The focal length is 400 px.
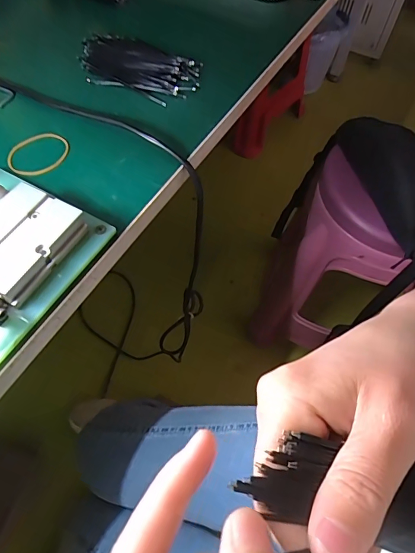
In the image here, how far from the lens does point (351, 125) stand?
67.0 cm

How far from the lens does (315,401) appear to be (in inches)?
5.66

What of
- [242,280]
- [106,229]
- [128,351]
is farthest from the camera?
[242,280]

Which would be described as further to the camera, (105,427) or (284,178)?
(284,178)

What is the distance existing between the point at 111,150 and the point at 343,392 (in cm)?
28.0

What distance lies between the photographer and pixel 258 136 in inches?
53.95

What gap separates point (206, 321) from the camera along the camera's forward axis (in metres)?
1.03

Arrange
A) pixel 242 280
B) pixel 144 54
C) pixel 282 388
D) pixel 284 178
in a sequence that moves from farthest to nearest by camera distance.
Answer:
pixel 284 178 > pixel 242 280 > pixel 144 54 > pixel 282 388

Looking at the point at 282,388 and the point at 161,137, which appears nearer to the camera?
the point at 282,388

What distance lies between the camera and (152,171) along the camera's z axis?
332 millimetres

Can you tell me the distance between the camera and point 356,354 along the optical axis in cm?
15.4

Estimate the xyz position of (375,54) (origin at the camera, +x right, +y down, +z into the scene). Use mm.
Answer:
(718, -951, 1710)

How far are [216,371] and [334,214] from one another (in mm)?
522

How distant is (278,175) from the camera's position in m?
1.46

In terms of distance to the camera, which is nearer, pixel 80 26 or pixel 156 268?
pixel 80 26

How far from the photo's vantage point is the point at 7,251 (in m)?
0.26

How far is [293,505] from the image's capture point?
0.13 metres

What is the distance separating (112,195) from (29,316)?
0.385 ft

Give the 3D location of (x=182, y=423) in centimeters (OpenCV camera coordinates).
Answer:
(-2.8, 16.6, 45.1)

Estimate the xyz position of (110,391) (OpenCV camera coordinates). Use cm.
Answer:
(-23.7, 28.2, 97.9)

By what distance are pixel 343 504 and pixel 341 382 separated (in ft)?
0.13

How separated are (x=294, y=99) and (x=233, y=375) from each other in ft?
3.32

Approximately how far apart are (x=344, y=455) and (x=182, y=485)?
0.177 feet
